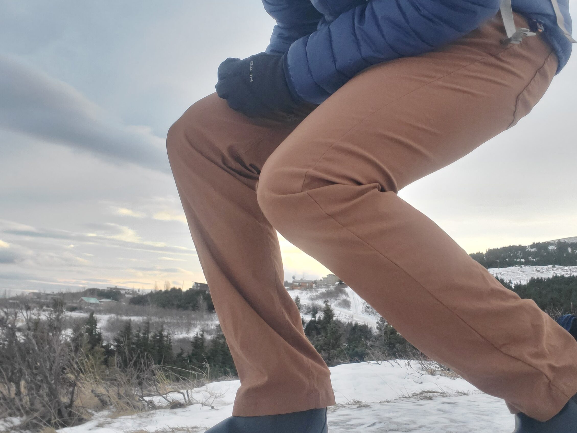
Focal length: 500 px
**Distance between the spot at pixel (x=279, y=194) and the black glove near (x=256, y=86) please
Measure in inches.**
About 9.4 inches

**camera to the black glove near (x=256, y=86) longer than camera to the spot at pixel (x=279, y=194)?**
Yes

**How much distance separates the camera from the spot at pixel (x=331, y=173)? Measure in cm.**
About 60.2 centimeters

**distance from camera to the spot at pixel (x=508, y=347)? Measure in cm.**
About 59.9 centimeters

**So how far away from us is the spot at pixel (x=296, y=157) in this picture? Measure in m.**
About 0.615 meters

